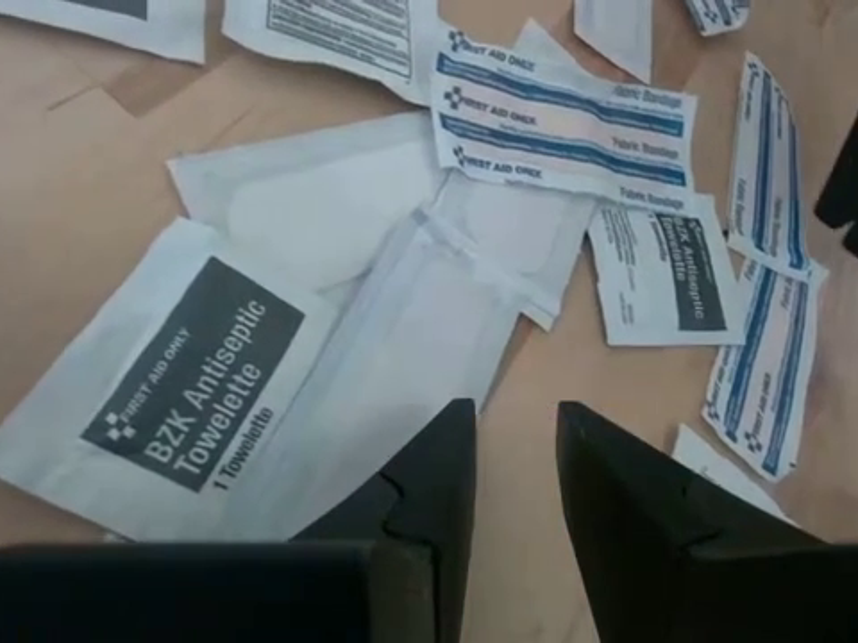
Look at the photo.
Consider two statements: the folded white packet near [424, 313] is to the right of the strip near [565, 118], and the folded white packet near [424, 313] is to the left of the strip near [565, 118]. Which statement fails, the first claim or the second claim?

The first claim

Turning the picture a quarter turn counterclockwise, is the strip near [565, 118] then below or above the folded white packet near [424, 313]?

Above

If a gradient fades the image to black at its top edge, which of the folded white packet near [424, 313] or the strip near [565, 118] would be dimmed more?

The strip

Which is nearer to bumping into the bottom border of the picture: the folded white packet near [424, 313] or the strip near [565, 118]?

The folded white packet

